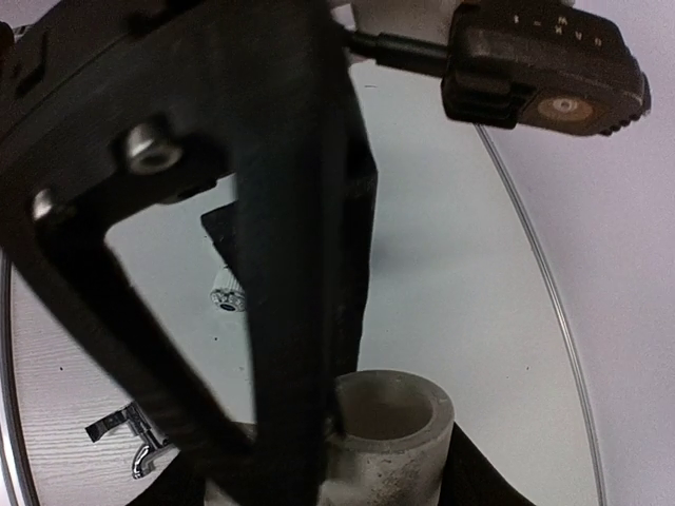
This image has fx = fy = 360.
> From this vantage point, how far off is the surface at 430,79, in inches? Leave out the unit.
24.1
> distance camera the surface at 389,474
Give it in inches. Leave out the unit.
2.4
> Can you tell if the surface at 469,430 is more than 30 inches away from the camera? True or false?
False
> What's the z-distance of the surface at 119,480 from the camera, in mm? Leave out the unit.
255
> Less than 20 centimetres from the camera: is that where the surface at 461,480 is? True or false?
True
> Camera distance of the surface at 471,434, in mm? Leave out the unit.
374
